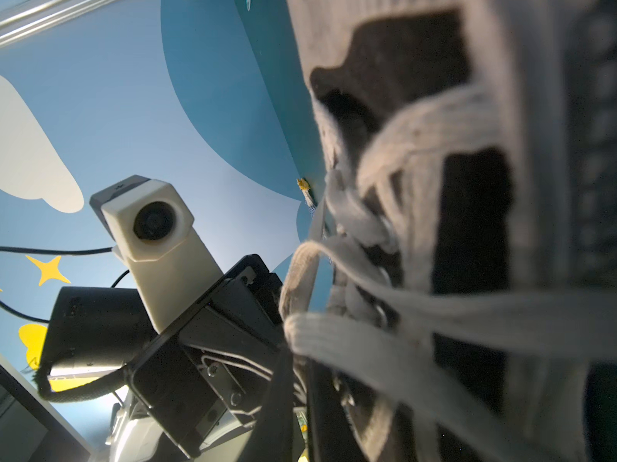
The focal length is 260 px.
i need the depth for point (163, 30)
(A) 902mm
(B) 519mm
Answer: B
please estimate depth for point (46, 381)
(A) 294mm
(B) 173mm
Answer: B
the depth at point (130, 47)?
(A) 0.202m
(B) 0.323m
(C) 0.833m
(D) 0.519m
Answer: D
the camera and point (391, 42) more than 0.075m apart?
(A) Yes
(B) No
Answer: B
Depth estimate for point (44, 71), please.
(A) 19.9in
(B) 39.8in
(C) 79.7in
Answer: A
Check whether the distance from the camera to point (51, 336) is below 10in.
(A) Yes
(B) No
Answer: A
